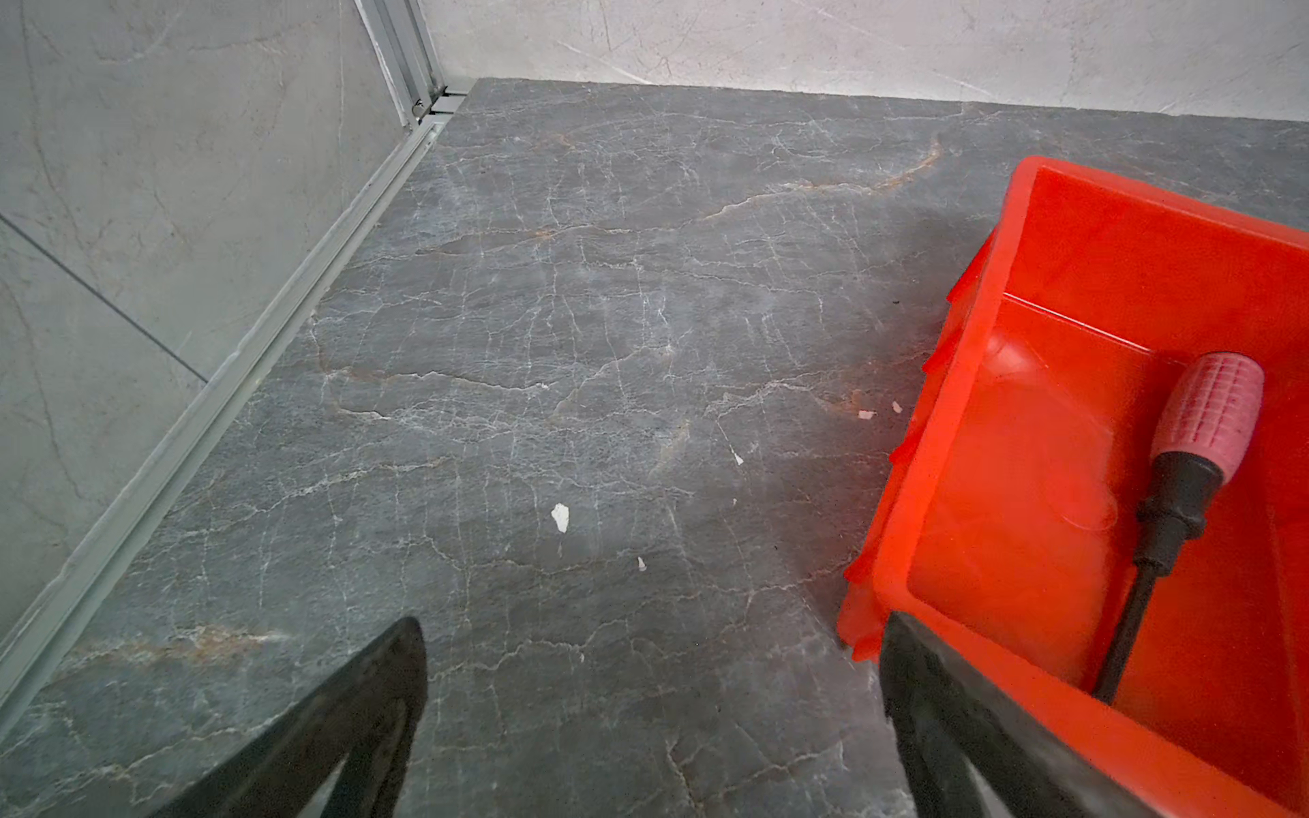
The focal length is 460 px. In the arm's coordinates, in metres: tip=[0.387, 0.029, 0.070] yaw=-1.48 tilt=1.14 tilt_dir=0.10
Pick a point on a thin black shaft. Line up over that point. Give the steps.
Thin black shaft: pixel (1142, 586)
Where the gripper would land: (652, 701)
Offset right in the picture ≈ 0.159 m
Offset up in the picture ≈ 0.026 m
Picture right, in the arm's axes = (cos(yaw), sin(yaw)) = (cos(-1.48), sin(-1.48)) = (0.091, -0.996)
Picture up, in the arm's axes = (-sin(yaw), cos(yaw)) = (0.996, 0.091)
Move = offset right * picture right + offset up * picture up = 0.159 * (0.091, -0.996) + 0.026 * (0.996, 0.091) = (0.040, -0.156) m
Goal = tip + move = (0.387, 0.029) + (0.040, -0.156) = (0.427, -0.127) m
Length of the move = sqrt(0.040^2 + (-0.156)^2) = 0.161 m
Already lined up (within 0.02 m)? 0.161 >= 0.02, so no
